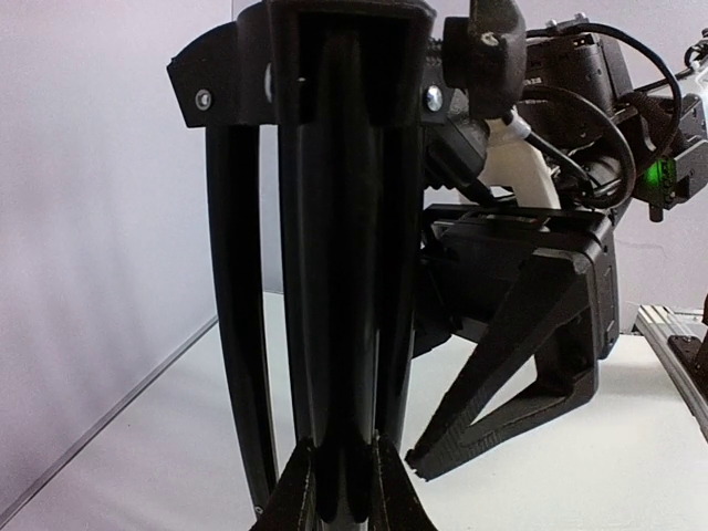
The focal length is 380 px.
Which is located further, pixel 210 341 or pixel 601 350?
pixel 210 341

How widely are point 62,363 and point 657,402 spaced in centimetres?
71.9

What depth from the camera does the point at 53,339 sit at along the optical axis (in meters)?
0.308

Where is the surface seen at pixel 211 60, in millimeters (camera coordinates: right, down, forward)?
(-28, -42, 70)

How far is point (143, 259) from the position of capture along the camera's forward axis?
0.440 m

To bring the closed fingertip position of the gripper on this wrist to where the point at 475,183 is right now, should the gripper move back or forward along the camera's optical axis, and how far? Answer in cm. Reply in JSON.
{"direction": "forward", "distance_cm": 4.4}

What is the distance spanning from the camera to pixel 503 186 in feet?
0.456

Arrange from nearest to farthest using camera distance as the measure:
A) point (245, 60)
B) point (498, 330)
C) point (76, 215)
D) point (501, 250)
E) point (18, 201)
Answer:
1. point (245, 60)
2. point (498, 330)
3. point (501, 250)
4. point (18, 201)
5. point (76, 215)

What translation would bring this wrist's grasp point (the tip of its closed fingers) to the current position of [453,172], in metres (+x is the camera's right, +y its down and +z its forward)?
(0.038, -0.083, 0.031)

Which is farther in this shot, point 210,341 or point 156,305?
point 210,341

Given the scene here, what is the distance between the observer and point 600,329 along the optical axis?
0.110 m

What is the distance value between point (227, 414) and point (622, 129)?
0.441 meters

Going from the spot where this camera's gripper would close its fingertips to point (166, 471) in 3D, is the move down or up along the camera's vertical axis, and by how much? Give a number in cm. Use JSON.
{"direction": "down", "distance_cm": 15.5}

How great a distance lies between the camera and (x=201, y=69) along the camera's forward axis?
0.071m

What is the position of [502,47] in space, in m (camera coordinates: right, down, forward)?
(0.032, -0.043, 0.064)

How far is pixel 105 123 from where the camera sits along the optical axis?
34.8cm

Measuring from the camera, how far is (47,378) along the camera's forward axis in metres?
0.297

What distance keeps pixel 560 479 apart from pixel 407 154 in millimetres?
375

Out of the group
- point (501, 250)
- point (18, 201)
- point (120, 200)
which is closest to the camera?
point (501, 250)

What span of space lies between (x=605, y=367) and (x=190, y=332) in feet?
2.039

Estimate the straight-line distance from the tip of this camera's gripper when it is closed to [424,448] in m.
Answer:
0.027

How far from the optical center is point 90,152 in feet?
1.099

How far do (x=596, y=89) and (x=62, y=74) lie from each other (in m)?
0.441

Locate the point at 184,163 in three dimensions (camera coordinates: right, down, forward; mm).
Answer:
(-229, -138, 499)

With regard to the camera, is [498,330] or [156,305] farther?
[156,305]

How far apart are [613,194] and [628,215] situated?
0.476 m

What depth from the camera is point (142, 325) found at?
1.449ft
